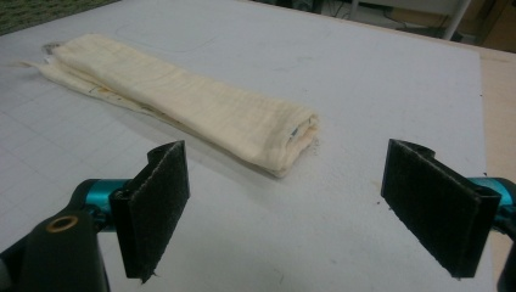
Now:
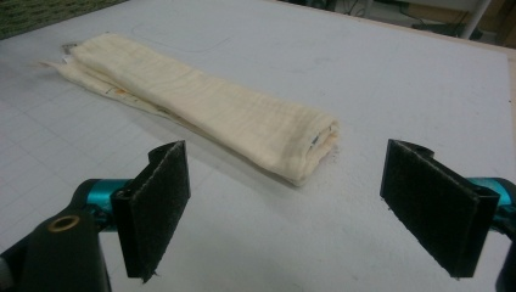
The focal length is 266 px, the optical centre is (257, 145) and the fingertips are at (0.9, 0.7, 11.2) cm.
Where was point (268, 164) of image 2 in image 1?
[249, 157]
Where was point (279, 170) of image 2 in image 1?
[260, 162]
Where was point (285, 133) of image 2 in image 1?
[266, 126]
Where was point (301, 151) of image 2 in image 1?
[280, 142]
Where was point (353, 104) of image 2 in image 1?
[334, 99]
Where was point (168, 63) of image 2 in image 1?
[152, 62]
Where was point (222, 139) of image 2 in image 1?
[204, 134]
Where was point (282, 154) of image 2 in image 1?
[263, 147]
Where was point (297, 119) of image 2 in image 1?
[278, 114]
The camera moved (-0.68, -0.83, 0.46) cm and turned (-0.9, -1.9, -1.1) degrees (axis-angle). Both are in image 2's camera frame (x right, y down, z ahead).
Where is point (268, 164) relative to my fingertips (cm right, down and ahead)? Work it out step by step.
Same point in image 1: (249, 157)
Lens distortion: small, but the point shifts too little to triangulate reliably
Depth ≈ 18.9 cm
Right of the camera = (x - centre x) * depth / focal length = (268 - 257) * 18.9 / 266 = 0.8 cm
Down from the camera = (y - centre y) * depth / focal length = (164 - 145) * 18.9 / 266 = 1.3 cm
Offset = (right, down, depth) - fingertips = (0.8, 1.3, 18.9) - (0.9, 0.7, 11.2) = (-0.1, 0.6, 7.7) cm
If I closed now, would that point be between the fingertips? no
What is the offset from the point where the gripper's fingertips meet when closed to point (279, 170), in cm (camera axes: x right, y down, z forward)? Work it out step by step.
Same point in image 1: (260, 162)
Lens distortion: small
With the camera's turn undone = (260, 162) rotated by (0.9, 1.9, 1.1) degrees = (269, 158)
Parallax in y = 158 - 170 = -12 px
Pixels from centre = 158 - 145 = 13 px
Depth = (focal length * move down - pixels from centre * move ahead) / parallax = (266 * (-0.83) - 13 * 0.46) / (-12) = (-220.78 - 5.98) / (-12) = -226.76 / (-12) = 18.9 cm
Right of the camera = (x - centre x) * depth / focal length = (279 - 257) * 18.9 / 266 = 1.6 cm
Down from the camera = (y - centre y) * depth / focal length = (170 - 145) * 18.9 / 266 = 1.8 cm
Offset = (right, down, depth) - fingertips = (1.6, 1.8, 18.9) - (0.9, 0.7, 11.2) = (0.7, 1.1, 7.7) cm
If I closed now, would that point be between the fingertips? no
